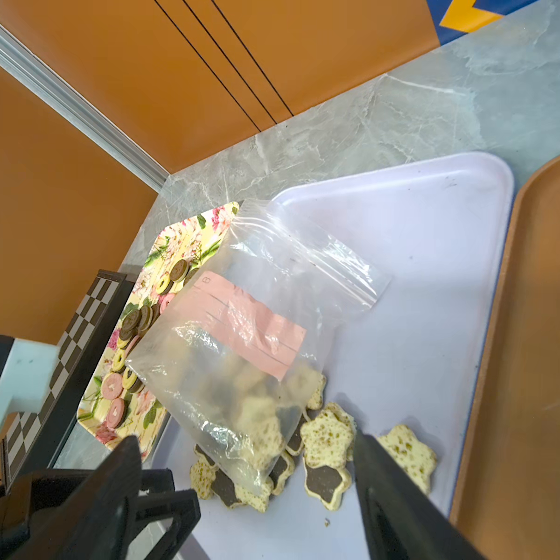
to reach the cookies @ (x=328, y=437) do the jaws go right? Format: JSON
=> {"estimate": true}
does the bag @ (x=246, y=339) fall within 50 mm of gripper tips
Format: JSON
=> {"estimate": false}
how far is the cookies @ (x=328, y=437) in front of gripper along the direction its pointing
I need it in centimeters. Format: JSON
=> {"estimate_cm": 6.1}
